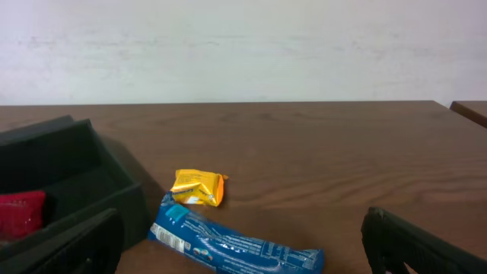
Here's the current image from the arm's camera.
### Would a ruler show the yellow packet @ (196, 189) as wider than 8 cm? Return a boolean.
false

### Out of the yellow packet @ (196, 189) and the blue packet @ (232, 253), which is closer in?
the blue packet

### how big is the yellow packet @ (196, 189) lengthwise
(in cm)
about 6.2 cm

